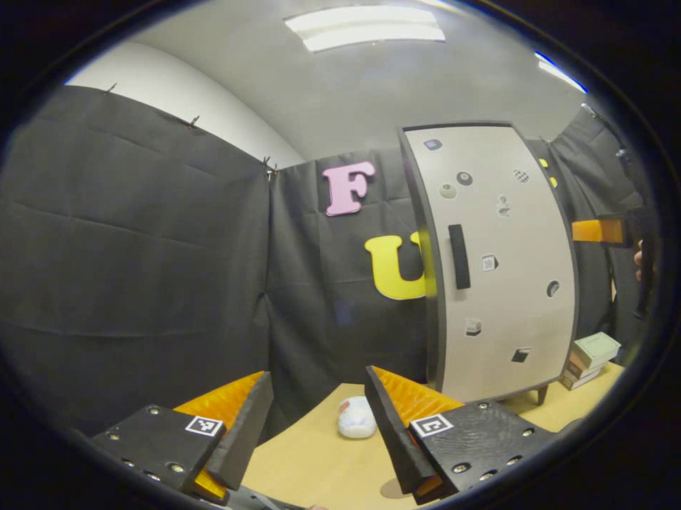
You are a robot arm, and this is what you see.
[INFO] cabinet pixel: (497, 262)
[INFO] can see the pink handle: NO
[INFO] camera depth of point (274, 124) (centimetres): 229.6
[INFO] point (436, 147) distance from point (153, 282) (centimetres): 103.0
